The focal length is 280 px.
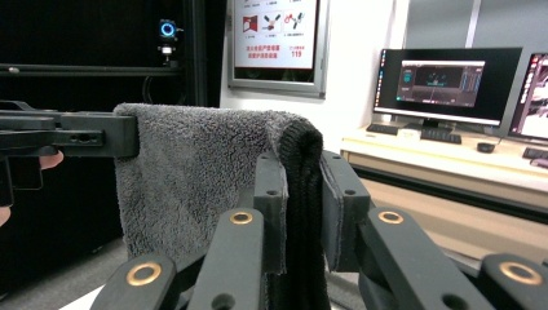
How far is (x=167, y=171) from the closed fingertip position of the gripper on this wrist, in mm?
91

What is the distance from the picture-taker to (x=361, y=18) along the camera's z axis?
137.0cm

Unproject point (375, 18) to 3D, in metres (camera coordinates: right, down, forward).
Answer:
(0.539, -0.720, 1.477)

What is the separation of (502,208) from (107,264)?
1.698m

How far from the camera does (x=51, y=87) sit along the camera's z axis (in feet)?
3.523

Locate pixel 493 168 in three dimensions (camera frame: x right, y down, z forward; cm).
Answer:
(80.8, 5.1, 102.5)

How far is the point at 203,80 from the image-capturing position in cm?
144.1

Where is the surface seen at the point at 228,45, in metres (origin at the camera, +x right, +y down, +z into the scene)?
(-0.258, -0.622, 1.598)

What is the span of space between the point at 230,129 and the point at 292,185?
53 mm

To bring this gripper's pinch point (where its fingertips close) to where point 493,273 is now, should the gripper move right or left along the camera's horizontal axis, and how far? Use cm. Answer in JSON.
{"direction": "right", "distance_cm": 3.1}

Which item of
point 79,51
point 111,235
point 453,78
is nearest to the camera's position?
point 79,51

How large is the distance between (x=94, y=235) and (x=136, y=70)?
86.9cm

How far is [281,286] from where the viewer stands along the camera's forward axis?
0.293ft

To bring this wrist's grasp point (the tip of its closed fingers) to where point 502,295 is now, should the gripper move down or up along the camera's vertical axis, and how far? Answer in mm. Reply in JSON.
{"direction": "down", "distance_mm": 17}

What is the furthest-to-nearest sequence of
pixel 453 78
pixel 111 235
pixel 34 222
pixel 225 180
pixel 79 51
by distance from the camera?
pixel 111 235, pixel 453 78, pixel 34 222, pixel 79 51, pixel 225 180

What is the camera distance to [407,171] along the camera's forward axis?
1.206 meters

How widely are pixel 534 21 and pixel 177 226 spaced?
1.876 metres

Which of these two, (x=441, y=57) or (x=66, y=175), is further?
(x=441, y=57)

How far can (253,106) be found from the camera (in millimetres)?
1609

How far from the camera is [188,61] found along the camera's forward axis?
1405mm

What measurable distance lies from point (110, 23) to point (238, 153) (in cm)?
135.8

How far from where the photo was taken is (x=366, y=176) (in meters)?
1.006

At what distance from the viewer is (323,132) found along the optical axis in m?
1.405

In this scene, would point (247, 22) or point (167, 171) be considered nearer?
point (167, 171)

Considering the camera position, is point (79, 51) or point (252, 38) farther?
point (252, 38)

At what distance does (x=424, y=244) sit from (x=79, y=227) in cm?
165.9

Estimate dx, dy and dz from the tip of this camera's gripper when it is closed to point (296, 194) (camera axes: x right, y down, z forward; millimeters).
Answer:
(-1, 6, -21)
